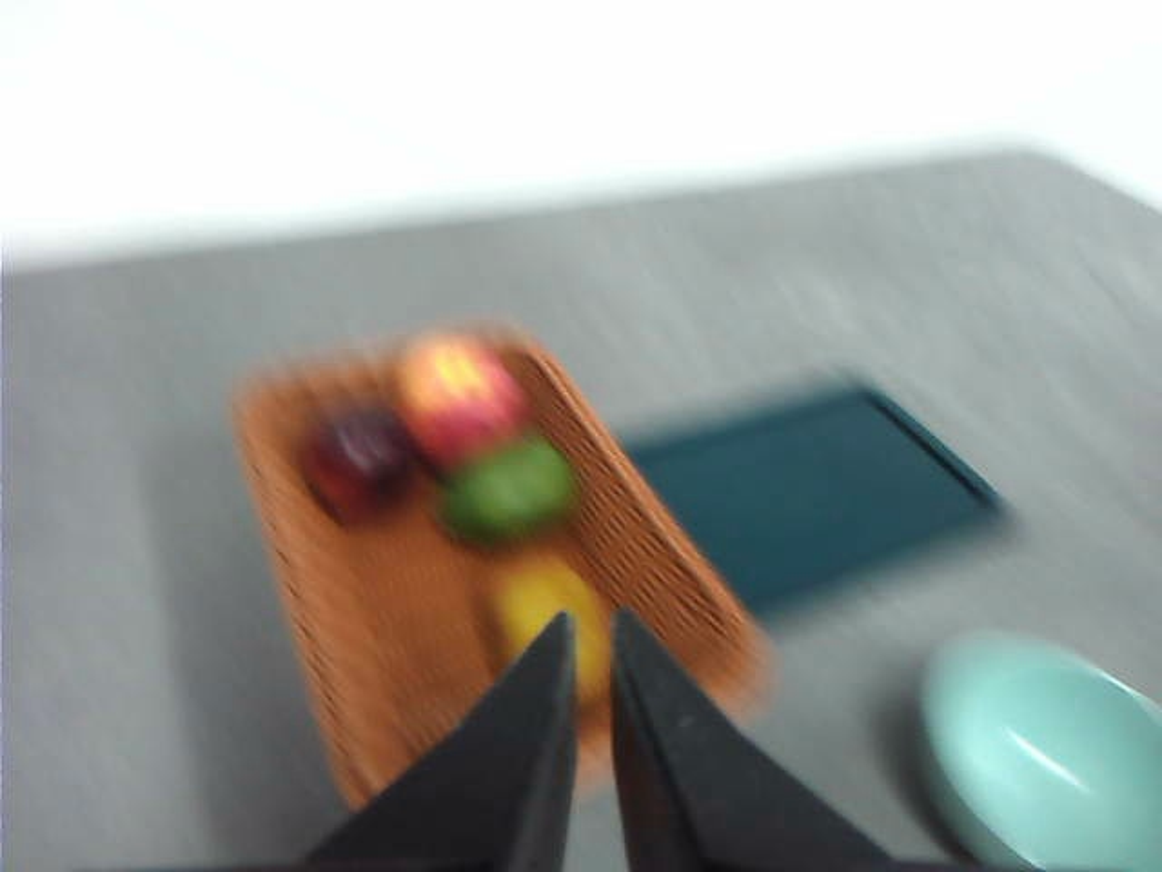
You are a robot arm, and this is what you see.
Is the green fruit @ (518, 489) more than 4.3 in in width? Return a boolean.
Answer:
False
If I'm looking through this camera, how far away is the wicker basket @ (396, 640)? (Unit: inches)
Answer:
17.1 in
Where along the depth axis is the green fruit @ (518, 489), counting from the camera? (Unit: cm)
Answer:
45.7 cm
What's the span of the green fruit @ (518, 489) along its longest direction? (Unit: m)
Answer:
0.077 m
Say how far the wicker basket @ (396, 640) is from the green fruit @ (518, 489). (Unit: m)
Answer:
0.102 m
